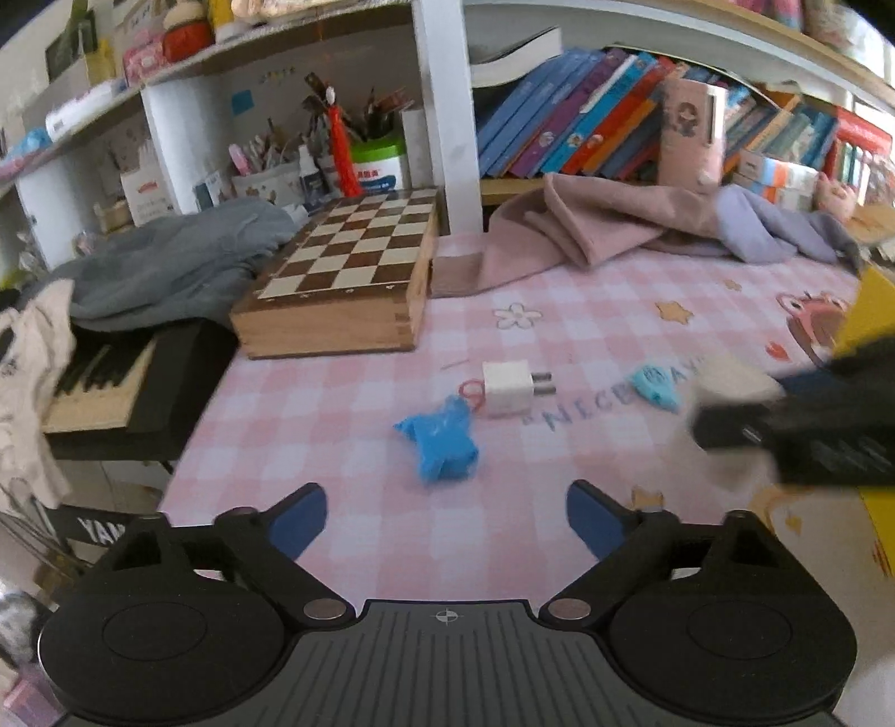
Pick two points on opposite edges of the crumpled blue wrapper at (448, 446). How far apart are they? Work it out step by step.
True size ≈ 4.1 cm
Edges: (430, 412), (464, 477)
Size in pixels = sqrt((464 - 430)^2 + (477 - 412)^2) = 73 px
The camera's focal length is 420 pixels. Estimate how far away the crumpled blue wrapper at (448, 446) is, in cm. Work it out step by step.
Distance = focal length * true size / size in pixels = 420 * 4.1 / 73 = 23.6 cm
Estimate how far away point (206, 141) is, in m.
0.534
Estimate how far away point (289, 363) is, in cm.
32.1
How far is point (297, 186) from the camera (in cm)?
57.0
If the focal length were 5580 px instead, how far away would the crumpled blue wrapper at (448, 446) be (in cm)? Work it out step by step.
Distance = focal length * true size / size in pixels = 5580 * 4.1 / 73 = 313.4 cm
